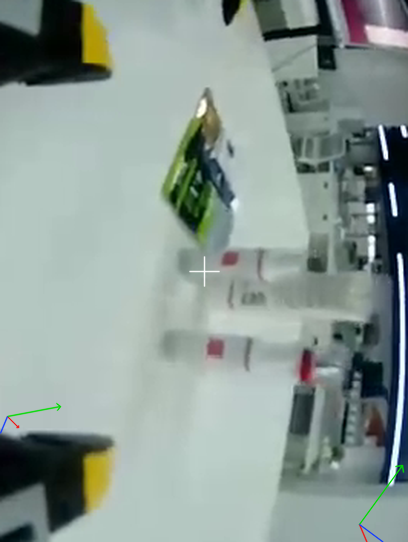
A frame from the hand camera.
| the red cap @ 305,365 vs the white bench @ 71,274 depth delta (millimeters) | 86 |
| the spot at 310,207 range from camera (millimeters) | 2923 |
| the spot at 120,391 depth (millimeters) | 267 |
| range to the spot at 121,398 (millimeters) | 269 |
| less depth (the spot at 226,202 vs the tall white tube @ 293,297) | tall white tube @ 293,297 |
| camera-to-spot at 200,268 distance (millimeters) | 324 |
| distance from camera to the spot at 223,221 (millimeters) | 432 |
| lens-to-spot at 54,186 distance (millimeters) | 203 |
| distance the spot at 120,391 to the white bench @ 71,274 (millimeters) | 114 |
